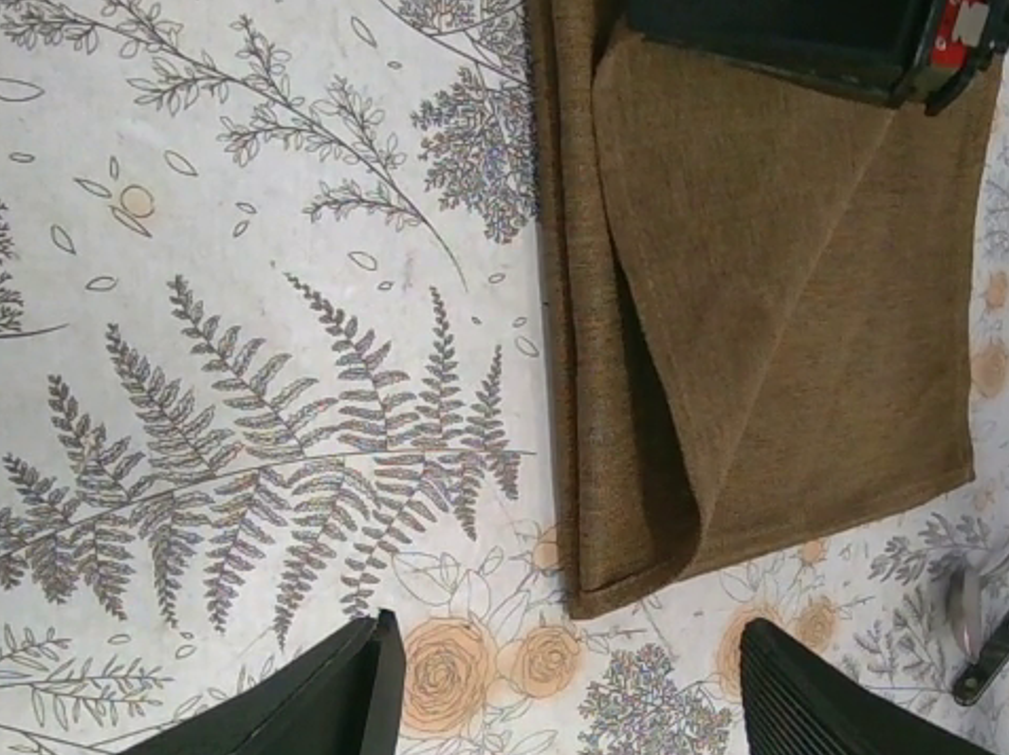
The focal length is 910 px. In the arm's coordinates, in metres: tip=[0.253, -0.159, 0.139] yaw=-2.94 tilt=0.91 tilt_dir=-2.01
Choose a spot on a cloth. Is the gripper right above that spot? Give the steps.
Cloth: at (749, 197)
Going straight down, the gripper lands at: (280, 511)
Gap right in the image ≈ 0.165 m
Gap up in the image ≈ 0.097 m
Image right, in the arm's axes = (cos(yaw), sin(yaw)) = (cos(-2.94), sin(-2.94)) = (-0.980, -0.200)
Image up, in the arm's axes = (-sin(yaw), cos(yaw)) = (0.200, -0.980)
Move = gap right × image right + gap up × image up = 0.165 × (-0.980, -0.200) + 0.097 × (0.200, -0.980) = (-0.142, -0.128) m
Target = tip + move = (0.253, -0.159) + (-0.142, -0.128) = (0.111, -0.287) m
Length of the move = √((-0.142)² + (-0.128)²) = 0.191 m
Lined up (within 0.02 m)? 0.191 ≥ 0.02, so no
